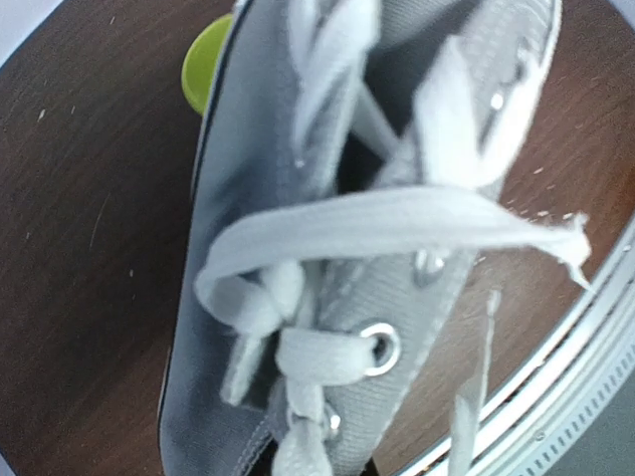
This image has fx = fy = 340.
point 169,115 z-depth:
28 centimeters
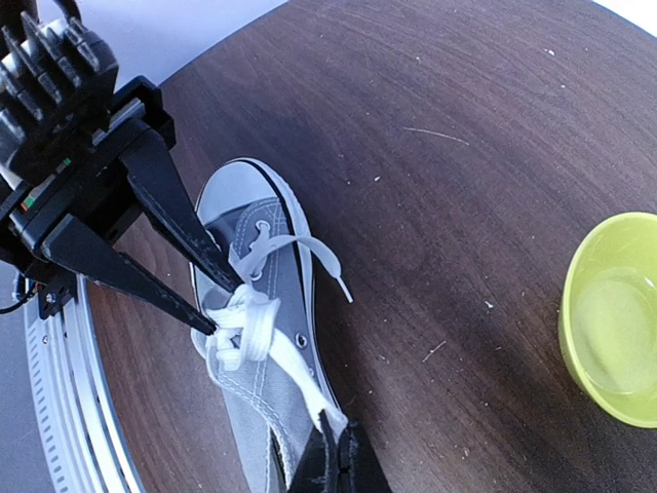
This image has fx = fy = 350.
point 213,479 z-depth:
19 centimeters
